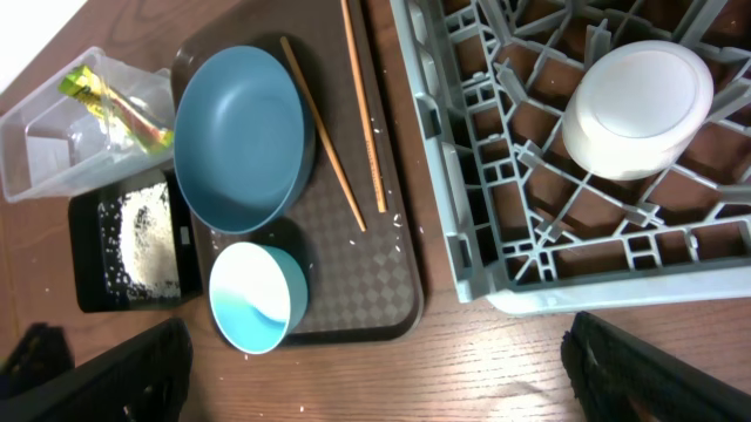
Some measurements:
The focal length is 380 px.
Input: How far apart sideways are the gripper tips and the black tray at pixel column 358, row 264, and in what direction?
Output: Left by 0.016 meters
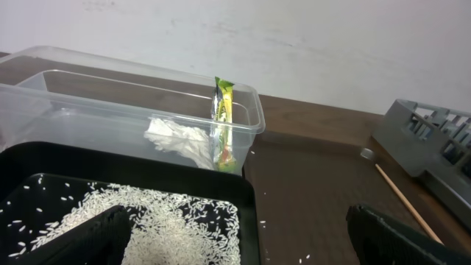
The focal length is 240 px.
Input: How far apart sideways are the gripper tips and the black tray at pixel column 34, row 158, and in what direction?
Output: Left by 0.227 meters
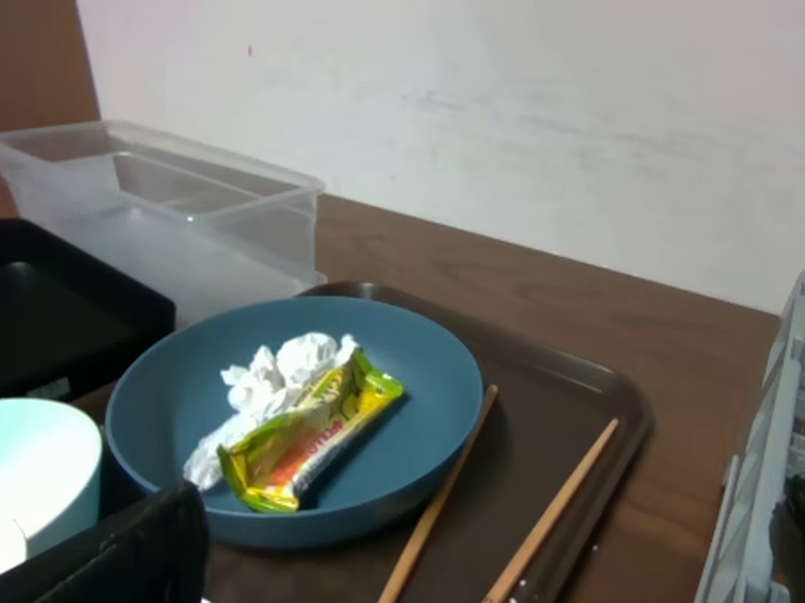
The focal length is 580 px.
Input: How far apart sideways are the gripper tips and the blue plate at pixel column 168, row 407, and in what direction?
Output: Left by 0.185 meters
